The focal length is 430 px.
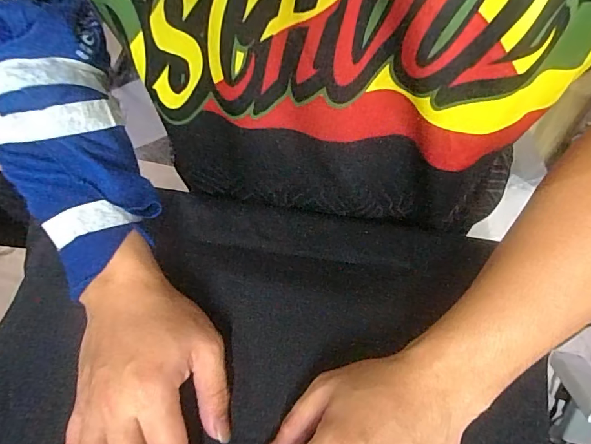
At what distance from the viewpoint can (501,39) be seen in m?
0.185

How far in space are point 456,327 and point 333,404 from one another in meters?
0.087

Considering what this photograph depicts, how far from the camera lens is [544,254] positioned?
0.794 feet

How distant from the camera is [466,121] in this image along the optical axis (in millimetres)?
230

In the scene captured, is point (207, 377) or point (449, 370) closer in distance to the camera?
point (449, 370)

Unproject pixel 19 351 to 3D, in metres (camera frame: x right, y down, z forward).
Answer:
(-0.204, 0.098, 0.318)

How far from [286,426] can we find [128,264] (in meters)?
0.146

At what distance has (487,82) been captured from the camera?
0.676ft

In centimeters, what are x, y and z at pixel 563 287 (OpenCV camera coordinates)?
(15.1, 3.7, 23.6)

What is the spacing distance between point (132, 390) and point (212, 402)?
0.053 meters

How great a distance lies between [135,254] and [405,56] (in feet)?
0.664

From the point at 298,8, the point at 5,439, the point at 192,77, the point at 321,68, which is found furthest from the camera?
the point at 5,439

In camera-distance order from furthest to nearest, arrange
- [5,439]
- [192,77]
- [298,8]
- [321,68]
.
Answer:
[5,439] > [192,77] > [321,68] > [298,8]

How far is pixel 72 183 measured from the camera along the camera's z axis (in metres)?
0.279

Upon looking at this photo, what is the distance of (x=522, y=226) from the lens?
26.7 centimetres

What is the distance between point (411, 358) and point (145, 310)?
0.169 meters

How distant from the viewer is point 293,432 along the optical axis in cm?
26.0

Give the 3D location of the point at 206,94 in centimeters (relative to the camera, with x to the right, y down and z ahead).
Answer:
(-5.3, -7.6, 27.0)

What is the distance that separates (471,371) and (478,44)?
6.82 inches

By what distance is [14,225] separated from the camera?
491mm

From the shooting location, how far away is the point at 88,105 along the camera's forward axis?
0.288m

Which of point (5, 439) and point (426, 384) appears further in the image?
point (5, 439)
